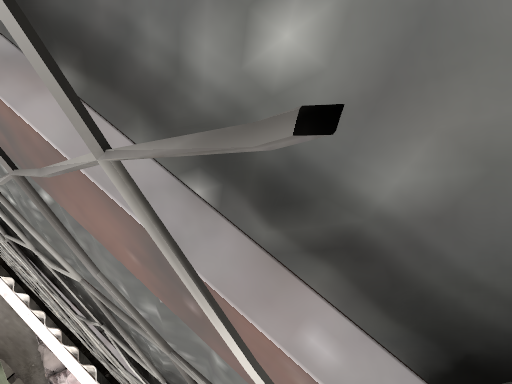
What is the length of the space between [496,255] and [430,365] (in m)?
0.105

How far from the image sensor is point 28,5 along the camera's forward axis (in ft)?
0.779

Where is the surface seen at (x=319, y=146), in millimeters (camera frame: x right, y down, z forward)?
(26, -18, 157)

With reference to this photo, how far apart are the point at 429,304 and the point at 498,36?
118mm

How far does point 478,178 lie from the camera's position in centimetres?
12.2

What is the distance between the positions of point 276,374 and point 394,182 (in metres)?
0.080

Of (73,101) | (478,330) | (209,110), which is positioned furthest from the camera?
(209,110)

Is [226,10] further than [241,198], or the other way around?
[241,198]

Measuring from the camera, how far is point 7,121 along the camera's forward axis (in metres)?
0.147

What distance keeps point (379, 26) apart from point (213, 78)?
0.092 meters

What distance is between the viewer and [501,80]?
0.337ft

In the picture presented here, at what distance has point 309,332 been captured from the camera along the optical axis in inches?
4.29

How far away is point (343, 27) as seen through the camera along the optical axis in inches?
4.66

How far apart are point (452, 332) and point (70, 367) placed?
1230 mm

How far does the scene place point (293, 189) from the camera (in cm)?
18.5

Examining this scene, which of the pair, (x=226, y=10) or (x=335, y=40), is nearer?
(x=335, y=40)

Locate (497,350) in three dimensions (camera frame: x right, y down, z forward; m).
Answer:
(0.106, 0.070, 0.172)

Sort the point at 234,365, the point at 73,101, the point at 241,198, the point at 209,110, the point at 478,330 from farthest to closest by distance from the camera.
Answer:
the point at 241,198
the point at 209,110
the point at 478,330
the point at 234,365
the point at 73,101

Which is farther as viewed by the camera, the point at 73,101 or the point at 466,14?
the point at 466,14

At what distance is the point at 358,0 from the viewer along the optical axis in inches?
4.35

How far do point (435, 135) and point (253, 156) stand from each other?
0.094 m

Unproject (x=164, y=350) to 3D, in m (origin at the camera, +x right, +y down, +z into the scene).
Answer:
(-0.024, 0.041, 0.102)

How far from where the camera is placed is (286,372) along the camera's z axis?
111 mm
